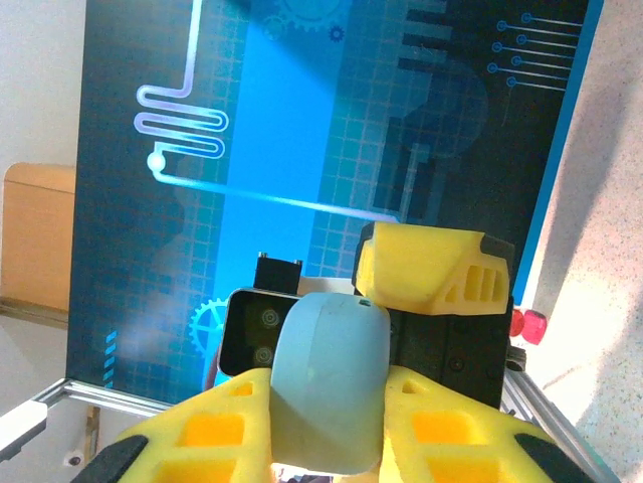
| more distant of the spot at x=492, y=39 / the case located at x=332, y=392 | spot at x=492, y=39 |
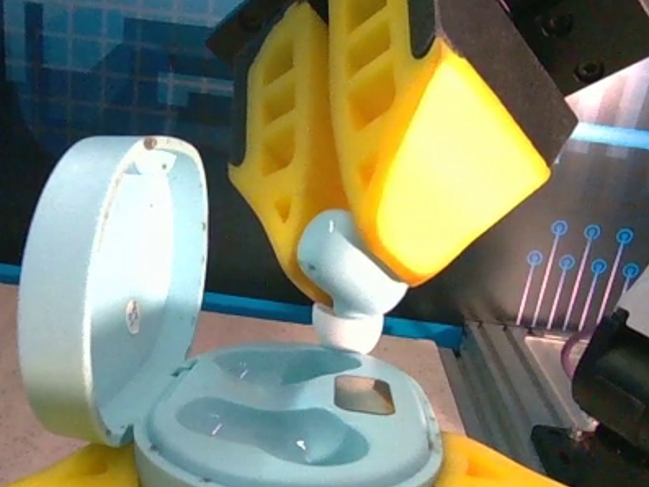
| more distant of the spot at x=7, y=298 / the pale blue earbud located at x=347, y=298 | spot at x=7, y=298 |
